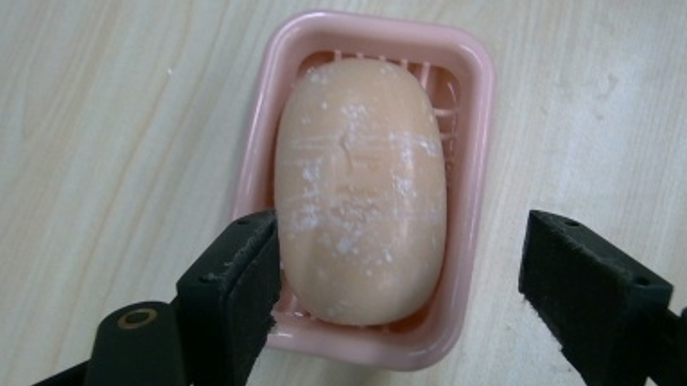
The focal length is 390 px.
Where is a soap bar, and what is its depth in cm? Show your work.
Pixel: (361, 185)
Edges: (360, 60), (360, 324)
Span in pixels = 324 - 60 = 264 px
Actual span ~ 8.9 cm
Distance = focal length * actual span / span in pixels = 390 * 8.9 / 264 = 13.1 cm
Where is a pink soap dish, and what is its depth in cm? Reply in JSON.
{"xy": [440, 54], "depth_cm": 14.6}
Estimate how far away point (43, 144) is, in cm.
17.6
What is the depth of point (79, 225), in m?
0.17
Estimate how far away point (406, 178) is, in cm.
12.3
